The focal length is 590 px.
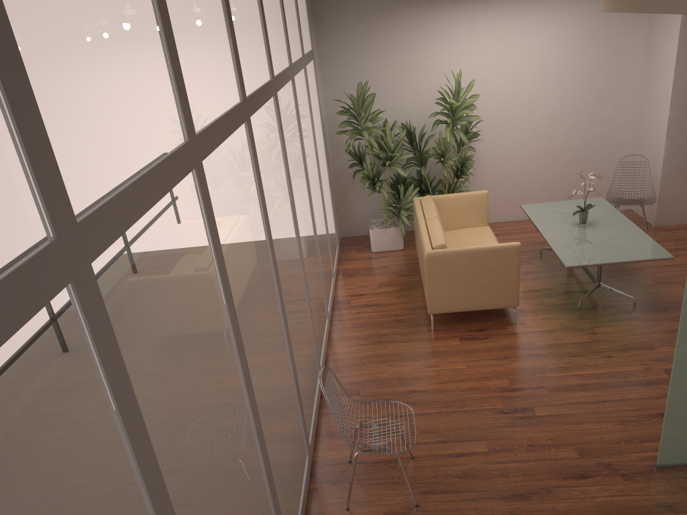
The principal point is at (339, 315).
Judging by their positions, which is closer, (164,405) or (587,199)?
(164,405)

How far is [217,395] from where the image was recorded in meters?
2.25

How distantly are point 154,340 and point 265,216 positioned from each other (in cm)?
176

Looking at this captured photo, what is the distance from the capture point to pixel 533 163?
7.78 m

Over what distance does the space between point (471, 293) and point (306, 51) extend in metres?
3.02

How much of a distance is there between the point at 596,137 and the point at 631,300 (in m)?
2.81

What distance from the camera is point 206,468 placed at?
2058mm

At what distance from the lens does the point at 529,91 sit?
7363 millimetres

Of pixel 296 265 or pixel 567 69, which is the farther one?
pixel 567 69

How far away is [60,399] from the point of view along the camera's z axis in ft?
4.01

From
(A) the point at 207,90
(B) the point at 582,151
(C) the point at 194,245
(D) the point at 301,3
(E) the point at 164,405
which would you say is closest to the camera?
(E) the point at 164,405

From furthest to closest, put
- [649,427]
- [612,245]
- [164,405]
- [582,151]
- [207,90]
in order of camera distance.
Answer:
[582,151]
[612,245]
[649,427]
[207,90]
[164,405]

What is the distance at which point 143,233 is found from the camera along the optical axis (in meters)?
1.70

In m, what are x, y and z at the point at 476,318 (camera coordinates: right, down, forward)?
(1.36, 0.03, 5.84)

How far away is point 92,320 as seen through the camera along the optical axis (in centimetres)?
136

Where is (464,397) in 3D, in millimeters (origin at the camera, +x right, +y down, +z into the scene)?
(998, 661, 4713)

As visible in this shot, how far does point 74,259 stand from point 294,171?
137 inches

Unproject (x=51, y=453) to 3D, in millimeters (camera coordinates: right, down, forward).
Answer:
(-572, 275, 1176)

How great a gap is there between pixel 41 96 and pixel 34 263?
37cm

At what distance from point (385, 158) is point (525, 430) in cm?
438

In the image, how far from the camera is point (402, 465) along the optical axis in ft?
12.1

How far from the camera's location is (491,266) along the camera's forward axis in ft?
17.8

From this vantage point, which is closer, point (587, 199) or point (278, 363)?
point (278, 363)
